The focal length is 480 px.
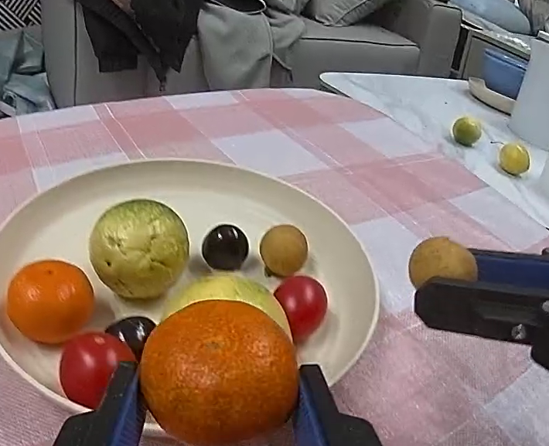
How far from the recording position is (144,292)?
21.8 centimetres

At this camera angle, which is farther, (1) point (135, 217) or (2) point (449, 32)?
(2) point (449, 32)

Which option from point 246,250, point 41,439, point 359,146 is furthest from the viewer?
point 359,146

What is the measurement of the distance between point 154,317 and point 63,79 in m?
1.24

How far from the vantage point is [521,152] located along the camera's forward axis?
26.92 inches

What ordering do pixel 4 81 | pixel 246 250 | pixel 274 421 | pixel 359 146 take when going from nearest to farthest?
pixel 274 421 < pixel 246 250 < pixel 359 146 < pixel 4 81

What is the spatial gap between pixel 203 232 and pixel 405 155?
253 mm

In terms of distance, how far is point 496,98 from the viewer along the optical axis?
1029 mm

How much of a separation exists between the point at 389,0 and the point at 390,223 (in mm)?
1493

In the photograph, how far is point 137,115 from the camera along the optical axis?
0.44 meters

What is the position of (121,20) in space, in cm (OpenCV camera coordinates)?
(-31.7, -44.4, 92.4)

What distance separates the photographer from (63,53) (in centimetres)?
119.0

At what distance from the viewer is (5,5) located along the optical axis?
137.6 cm

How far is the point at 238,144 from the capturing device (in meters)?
0.41

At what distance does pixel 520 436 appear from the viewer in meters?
0.20

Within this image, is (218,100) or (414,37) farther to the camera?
(414,37)

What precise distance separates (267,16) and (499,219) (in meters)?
1.10

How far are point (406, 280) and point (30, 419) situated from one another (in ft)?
0.74

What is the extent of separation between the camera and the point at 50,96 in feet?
4.55

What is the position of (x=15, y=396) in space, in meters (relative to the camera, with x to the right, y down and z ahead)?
(-0.112, 0.075, 0.175)

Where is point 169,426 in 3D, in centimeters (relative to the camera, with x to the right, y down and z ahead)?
(-2.5, 5.1, 10.8)

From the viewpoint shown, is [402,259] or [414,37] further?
[414,37]

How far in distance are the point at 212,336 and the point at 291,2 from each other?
138.5cm
